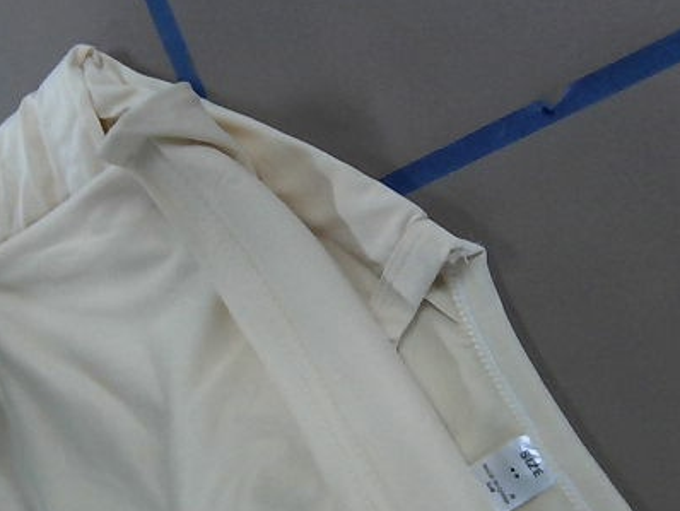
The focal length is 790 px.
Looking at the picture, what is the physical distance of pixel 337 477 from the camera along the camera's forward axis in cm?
29.2

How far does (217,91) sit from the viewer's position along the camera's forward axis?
32.8 cm

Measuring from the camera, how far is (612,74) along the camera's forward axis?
26.6cm

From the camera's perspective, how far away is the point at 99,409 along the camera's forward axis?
34.6cm

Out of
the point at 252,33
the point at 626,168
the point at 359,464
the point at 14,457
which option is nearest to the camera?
the point at 626,168

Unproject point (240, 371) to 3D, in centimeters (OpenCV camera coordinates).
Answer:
(-4.0, 4.7, 32.1)

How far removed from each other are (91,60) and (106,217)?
0.067 metres

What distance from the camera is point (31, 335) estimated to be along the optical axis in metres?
0.360

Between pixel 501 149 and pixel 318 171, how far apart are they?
0.069 m

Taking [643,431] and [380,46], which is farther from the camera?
[380,46]

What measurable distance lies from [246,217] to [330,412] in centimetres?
8.0

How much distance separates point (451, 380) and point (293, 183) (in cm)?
9.6

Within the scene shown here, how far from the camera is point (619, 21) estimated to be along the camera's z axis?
26.4cm

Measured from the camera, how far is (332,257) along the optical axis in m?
0.304

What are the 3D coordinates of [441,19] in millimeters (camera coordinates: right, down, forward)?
(38, -87, 289)

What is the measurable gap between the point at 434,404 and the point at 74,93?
0.196 metres

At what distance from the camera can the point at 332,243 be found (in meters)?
0.306

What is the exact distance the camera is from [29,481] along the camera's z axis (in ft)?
1.188

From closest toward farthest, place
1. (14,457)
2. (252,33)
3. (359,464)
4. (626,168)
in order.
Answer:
(626,168), (359,464), (252,33), (14,457)

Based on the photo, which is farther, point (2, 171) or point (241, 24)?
point (2, 171)

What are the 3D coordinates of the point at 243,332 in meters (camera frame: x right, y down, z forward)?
(-0.037, 0.029, 0.306)

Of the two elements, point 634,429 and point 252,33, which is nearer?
point 634,429

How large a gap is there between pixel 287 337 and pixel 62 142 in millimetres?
139
